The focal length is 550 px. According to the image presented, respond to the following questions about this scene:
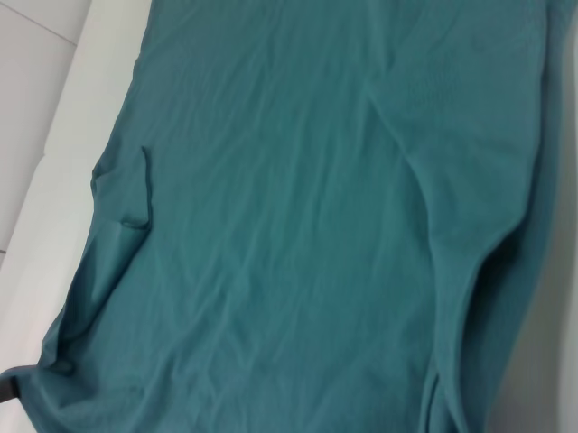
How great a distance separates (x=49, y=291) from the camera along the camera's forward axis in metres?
0.62

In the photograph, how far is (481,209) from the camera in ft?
0.76

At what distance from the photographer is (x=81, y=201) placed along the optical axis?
64.9 centimetres

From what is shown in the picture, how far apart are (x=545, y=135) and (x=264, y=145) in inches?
7.85

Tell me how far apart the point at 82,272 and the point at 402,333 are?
1.203 feet

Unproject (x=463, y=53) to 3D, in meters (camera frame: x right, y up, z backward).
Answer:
(0.084, 0.082, -0.273)

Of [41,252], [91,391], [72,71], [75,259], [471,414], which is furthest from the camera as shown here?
[72,71]

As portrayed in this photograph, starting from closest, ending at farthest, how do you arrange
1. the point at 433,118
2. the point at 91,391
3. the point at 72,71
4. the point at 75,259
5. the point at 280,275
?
the point at 433,118
the point at 280,275
the point at 91,391
the point at 75,259
the point at 72,71

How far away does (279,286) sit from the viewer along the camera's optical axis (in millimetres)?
315

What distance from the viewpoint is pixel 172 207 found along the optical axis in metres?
0.45

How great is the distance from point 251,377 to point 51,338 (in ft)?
0.90

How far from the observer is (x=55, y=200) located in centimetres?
73.4

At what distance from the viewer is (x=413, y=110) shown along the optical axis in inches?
11.13

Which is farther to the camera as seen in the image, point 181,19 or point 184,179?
point 181,19

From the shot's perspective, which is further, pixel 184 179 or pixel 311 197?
pixel 184 179

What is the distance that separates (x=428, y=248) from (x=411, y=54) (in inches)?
4.65

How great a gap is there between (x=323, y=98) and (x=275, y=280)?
0.12m

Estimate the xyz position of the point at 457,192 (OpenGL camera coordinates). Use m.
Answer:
(0.072, 0.012, -0.243)

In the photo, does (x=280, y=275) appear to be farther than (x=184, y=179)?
No

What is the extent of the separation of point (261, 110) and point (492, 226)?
0.22m

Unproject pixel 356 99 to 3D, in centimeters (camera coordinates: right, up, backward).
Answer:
(3.7, 7.1, -32.4)

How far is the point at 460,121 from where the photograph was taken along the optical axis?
25.7cm

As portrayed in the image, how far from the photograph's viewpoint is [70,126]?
31.77 inches
